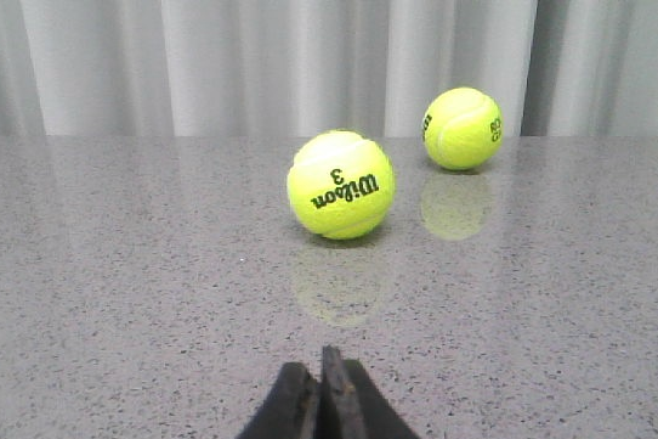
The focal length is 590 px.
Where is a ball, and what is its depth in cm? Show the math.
Location: (339, 176)
Opposite edges: (318, 233), (362, 137)
Size in the image = √((362 − 318)² + (233 − 137)²) = 106 px
Physical size ≈ 6.4 cm
Depth = focal length × physical size / size in the image = 590 × 6.4 / 106 = 35.6 cm
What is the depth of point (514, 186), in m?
0.472
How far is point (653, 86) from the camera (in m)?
0.620
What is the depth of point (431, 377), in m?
0.250
